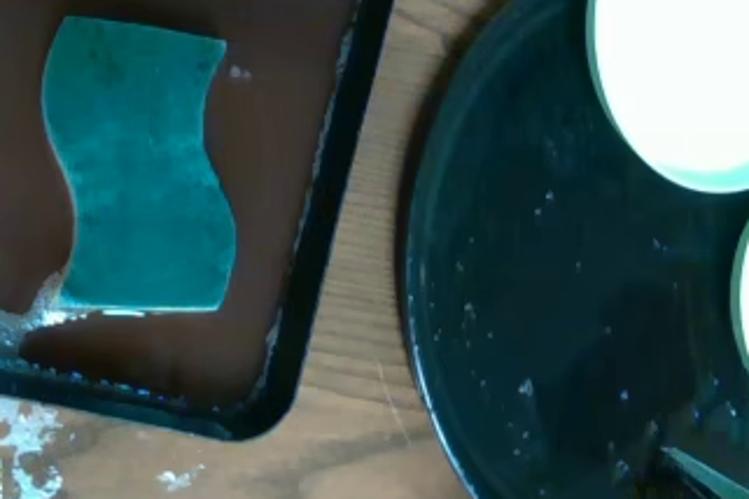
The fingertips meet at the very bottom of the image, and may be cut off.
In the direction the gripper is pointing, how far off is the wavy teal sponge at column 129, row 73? 23.7 cm.
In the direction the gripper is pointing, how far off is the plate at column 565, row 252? 28.0 cm.
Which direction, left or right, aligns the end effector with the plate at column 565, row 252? Right.
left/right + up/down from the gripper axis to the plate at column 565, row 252 13.8 cm right, then 12.0 cm down.
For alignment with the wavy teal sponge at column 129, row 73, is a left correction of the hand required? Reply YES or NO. YES.
